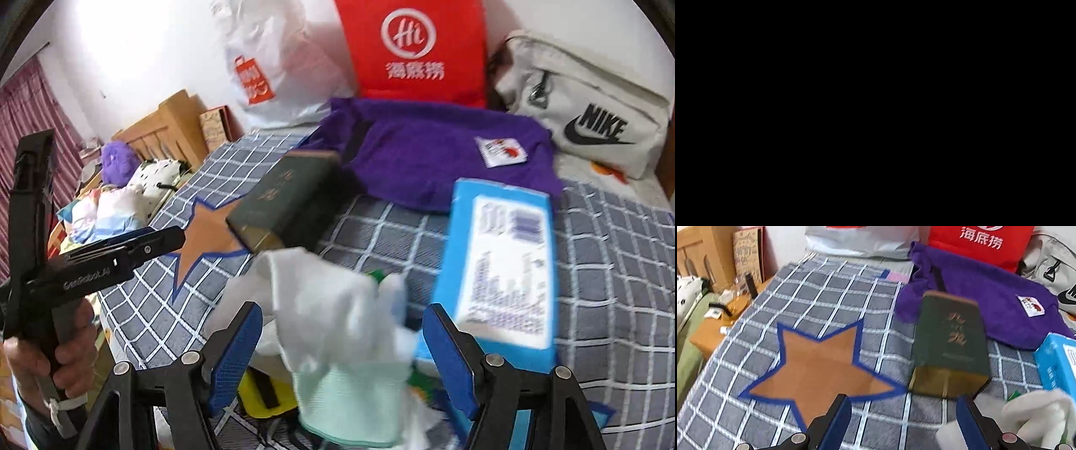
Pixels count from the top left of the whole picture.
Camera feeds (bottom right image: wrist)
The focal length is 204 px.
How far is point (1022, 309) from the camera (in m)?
0.371
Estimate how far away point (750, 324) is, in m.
0.237
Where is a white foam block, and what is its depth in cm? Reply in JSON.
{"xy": [949, 447], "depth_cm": 16.3}
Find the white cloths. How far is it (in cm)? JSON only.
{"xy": [1040, 414], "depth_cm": 13.8}
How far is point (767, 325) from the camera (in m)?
0.246
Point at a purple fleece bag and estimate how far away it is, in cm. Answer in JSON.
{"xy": [990, 302], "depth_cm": 36.1}
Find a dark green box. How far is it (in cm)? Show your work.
Position in the image: (947, 345)
Endpoints: (913, 341), (988, 352)
Size in the image = √((988 − 913)² + (352 − 341)²) = 76 px
Physical size ≈ 7.8 cm
Depth = focal length × physical size / size in the image = 204 × 7.8 / 76 = 20.9 cm
